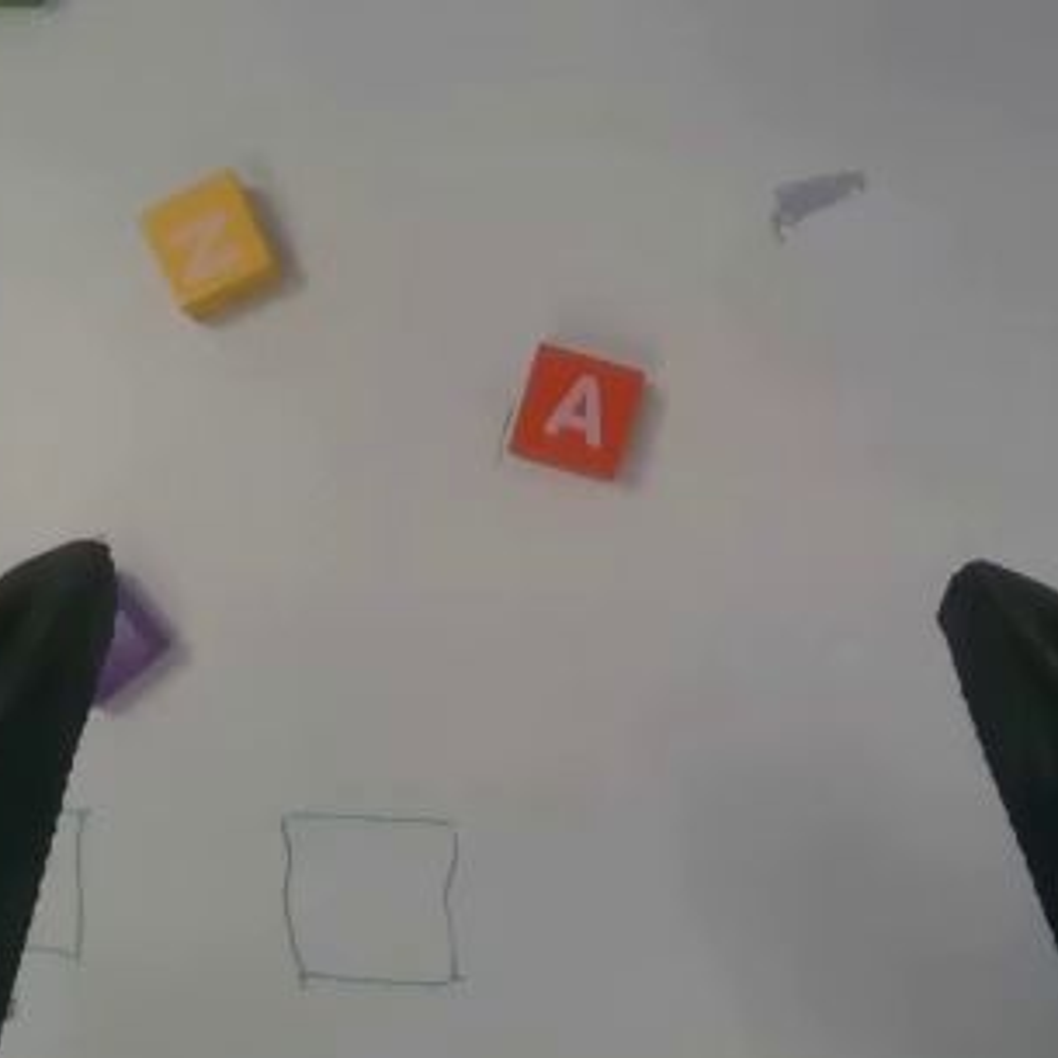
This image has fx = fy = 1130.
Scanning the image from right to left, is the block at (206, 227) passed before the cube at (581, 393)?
no

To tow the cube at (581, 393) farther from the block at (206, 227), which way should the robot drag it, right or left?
right

